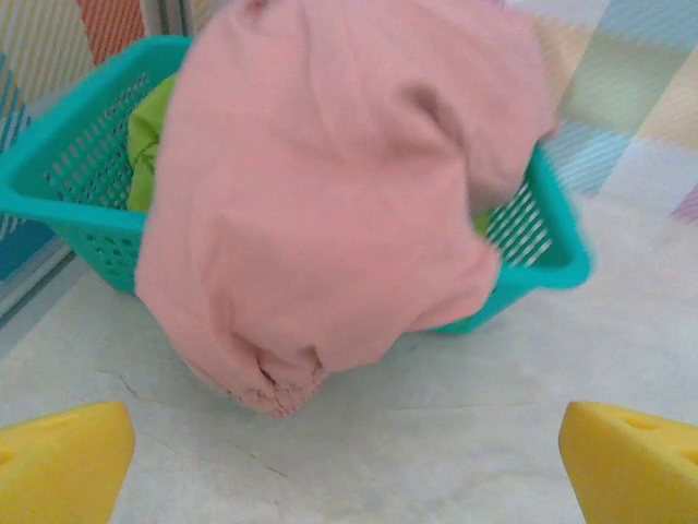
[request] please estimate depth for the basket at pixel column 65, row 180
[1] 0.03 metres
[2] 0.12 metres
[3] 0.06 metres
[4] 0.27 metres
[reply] [4]
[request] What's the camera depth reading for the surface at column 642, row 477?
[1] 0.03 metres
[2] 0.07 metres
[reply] [2]
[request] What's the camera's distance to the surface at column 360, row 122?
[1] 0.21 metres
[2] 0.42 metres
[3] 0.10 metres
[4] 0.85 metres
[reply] [1]
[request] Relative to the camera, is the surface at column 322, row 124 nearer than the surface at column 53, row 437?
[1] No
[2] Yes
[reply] [1]
